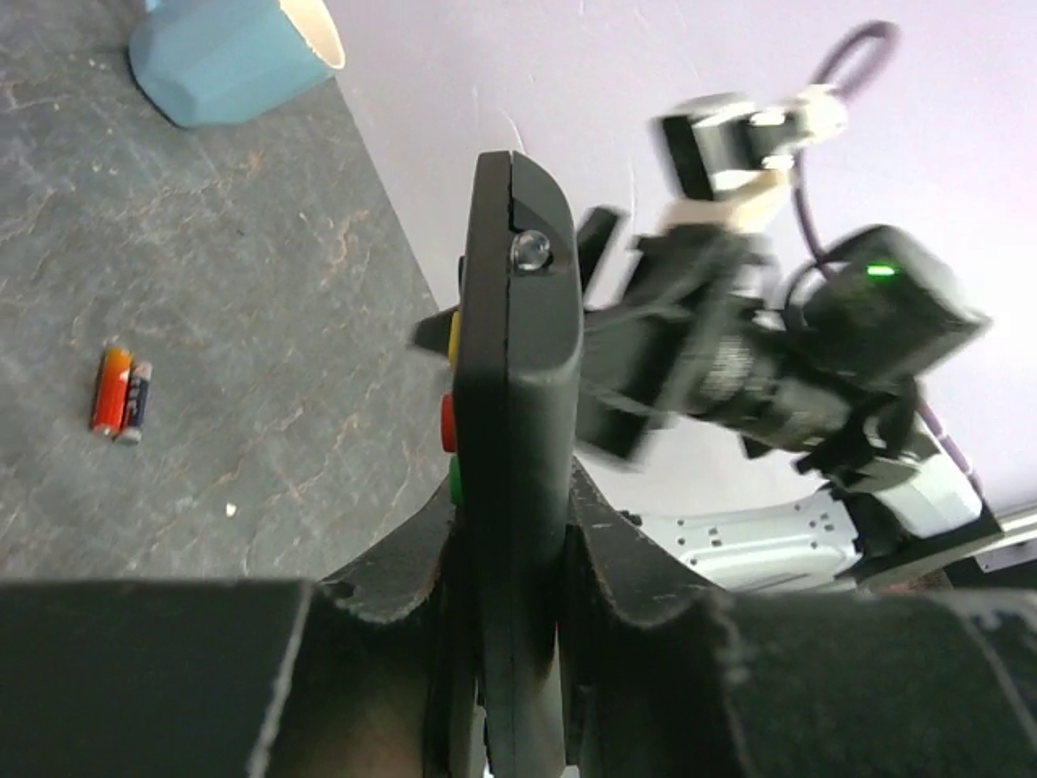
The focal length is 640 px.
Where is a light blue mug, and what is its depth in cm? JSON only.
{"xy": [214, 60], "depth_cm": 37.2}
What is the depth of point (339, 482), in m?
0.436
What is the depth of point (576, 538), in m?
0.093
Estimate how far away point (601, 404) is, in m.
0.252
